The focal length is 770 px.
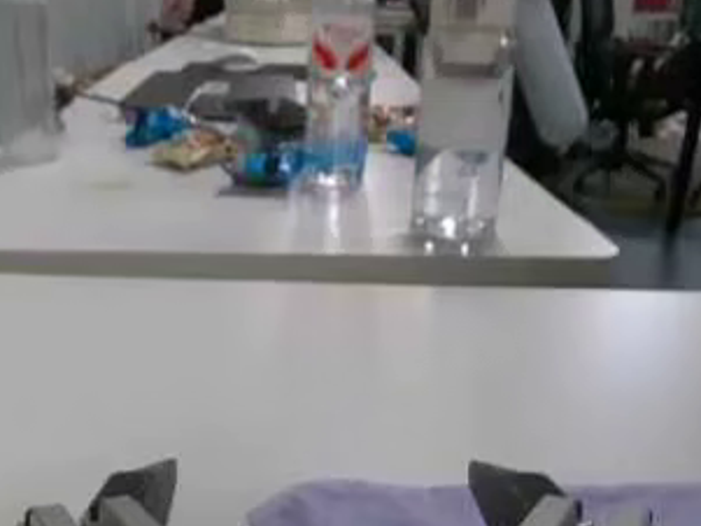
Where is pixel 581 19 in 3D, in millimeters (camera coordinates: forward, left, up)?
(3756, -1067, 1133)

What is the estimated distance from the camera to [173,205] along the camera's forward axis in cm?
66.7

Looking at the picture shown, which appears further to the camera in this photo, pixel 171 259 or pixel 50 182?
pixel 50 182

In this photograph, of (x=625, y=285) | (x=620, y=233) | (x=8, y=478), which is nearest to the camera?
(x=8, y=478)

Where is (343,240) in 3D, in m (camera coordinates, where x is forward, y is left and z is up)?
(0.595, 0.007, 0.016)

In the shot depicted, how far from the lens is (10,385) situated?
37.1 centimetres

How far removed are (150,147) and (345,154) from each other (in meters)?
0.250

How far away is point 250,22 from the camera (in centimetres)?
206.9

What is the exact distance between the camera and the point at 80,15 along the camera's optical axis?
3587 millimetres

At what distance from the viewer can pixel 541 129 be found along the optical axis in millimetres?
2219

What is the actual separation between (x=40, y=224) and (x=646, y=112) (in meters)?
3.479

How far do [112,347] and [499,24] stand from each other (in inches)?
13.86

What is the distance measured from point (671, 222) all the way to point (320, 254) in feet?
9.789

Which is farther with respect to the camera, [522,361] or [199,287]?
[199,287]

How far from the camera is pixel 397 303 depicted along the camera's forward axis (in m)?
0.491

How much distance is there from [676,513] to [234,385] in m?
0.205

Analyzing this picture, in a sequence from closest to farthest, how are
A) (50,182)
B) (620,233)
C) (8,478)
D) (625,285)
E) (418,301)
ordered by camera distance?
(8,478) → (418,301) → (50,182) → (625,285) → (620,233)

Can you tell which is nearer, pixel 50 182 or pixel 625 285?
pixel 50 182

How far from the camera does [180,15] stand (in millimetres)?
4479

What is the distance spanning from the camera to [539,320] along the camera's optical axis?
18.90 inches

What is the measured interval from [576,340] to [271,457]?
8.26 inches

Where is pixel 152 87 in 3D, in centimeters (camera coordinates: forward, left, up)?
(119.3, 31.2, 27.5)

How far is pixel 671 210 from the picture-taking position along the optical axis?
3.241m
